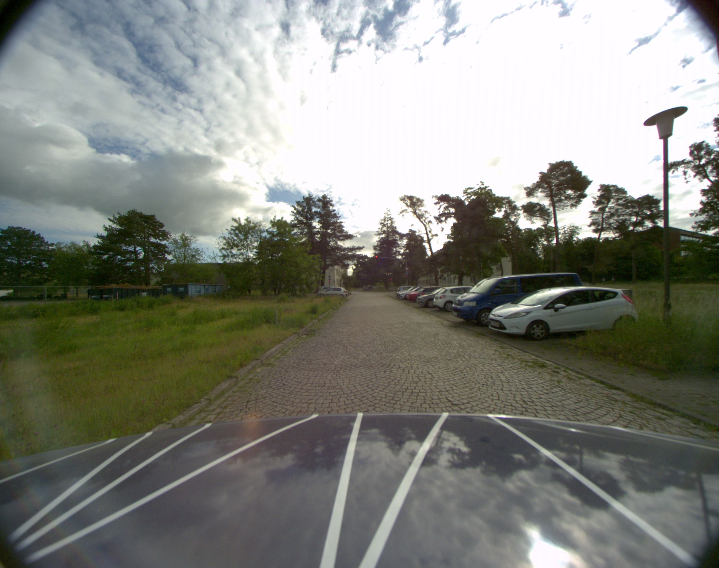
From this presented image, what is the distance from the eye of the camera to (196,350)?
20.8 ft

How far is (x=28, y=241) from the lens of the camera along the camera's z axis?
56.7m

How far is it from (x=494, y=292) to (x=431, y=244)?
4358cm

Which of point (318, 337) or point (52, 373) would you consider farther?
point (318, 337)

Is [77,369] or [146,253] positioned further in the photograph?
[146,253]

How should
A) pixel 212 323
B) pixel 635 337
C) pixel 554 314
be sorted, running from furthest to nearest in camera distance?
pixel 212 323 → pixel 554 314 → pixel 635 337

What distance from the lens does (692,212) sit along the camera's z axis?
68204 millimetres

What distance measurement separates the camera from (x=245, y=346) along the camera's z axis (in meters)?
7.00

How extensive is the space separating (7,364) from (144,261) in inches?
2242

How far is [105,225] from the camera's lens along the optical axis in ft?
160

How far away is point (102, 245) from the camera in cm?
4712

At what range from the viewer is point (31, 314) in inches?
472

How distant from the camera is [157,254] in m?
52.9

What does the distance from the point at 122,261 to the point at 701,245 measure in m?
144

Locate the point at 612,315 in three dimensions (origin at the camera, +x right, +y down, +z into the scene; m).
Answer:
(7.07, 0.80, 7.09)

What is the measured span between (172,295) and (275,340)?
17.9m

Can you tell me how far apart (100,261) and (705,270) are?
5728 inches

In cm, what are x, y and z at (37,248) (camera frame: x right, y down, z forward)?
(-7442, -880, 5806)

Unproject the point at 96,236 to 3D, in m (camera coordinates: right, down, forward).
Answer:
(-51.13, -9.62, 48.85)

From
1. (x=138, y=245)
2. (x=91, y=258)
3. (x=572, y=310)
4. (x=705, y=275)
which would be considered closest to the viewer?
(x=572, y=310)

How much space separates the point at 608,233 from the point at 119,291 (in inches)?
3112

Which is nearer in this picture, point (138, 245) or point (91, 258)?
point (138, 245)

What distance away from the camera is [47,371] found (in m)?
5.06
